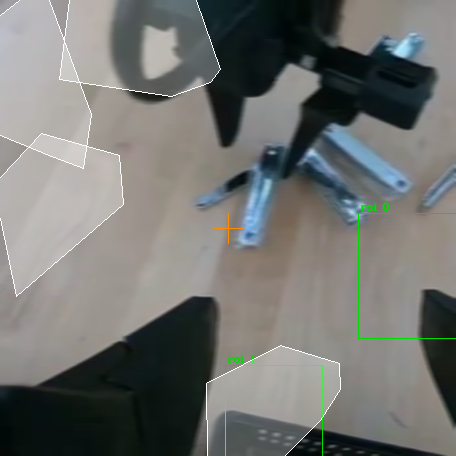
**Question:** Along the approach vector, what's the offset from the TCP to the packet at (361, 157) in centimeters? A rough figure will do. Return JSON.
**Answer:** {"answer_cm": 22}

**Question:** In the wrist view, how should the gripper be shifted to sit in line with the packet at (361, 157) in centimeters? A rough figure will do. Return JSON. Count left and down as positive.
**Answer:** {"left_cm": -5, "down_cm": 0}

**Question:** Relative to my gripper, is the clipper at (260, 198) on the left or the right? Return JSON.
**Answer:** {"answer": "left"}

